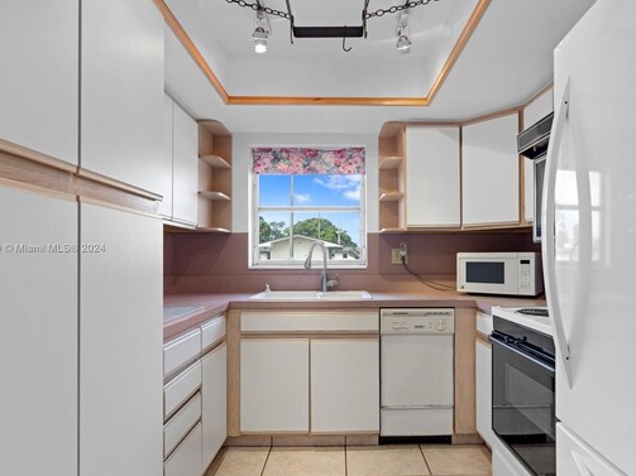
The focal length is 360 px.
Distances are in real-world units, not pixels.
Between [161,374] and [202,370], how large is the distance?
590 mm

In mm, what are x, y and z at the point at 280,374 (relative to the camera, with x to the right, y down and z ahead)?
(-225, 840, 2231)

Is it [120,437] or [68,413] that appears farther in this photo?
[120,437]

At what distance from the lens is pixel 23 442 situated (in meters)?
0.71

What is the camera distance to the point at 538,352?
133cm

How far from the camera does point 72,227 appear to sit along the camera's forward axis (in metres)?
0.86

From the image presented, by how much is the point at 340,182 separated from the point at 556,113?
85.0 inches

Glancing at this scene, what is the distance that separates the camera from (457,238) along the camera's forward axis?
9.09 ft

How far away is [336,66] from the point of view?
2.31 meters

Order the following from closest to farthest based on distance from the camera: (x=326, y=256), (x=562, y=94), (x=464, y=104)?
(x=562, y=94) → (x=464, y=104) → (x=326, y=256)

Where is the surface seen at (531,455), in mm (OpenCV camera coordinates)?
(859, 873, 1364)

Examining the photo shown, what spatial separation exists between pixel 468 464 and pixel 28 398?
2112 mm

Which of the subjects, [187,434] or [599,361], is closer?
[599,361]

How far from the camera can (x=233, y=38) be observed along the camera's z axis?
7.10ft

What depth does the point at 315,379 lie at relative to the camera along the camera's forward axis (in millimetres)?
2213

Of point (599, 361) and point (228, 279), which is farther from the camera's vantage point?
point (228, 279)

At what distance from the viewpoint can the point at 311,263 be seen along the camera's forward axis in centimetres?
287

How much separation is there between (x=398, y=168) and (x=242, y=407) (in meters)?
2.00

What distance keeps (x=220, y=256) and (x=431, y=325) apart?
1680mm

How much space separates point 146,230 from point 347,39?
165 centimetres

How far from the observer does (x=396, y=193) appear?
258 cm

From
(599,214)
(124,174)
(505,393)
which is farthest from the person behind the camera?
(505,393)

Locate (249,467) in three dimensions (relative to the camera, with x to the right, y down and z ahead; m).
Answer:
(-0.38, 1.29, 2.04)
